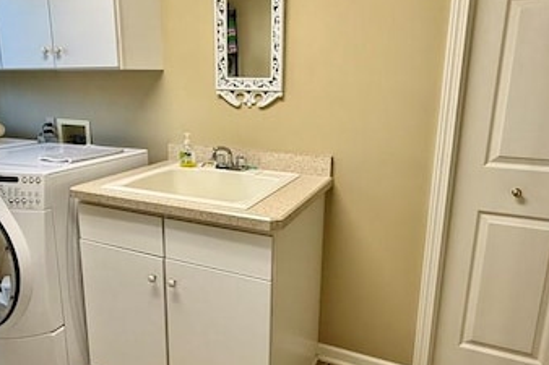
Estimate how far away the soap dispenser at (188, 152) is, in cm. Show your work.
Opposite edges: (186, 132), (188, 167)
Actual span ≈ 16.2 cm
Span in pixels = √((188 − 186)² + (167 − 132)²) = 35 px
Focal length ≈ 410 px
Distance = focal length × actual span / span in pixels = 410 × 16.2 / 35 = 189.8 cm
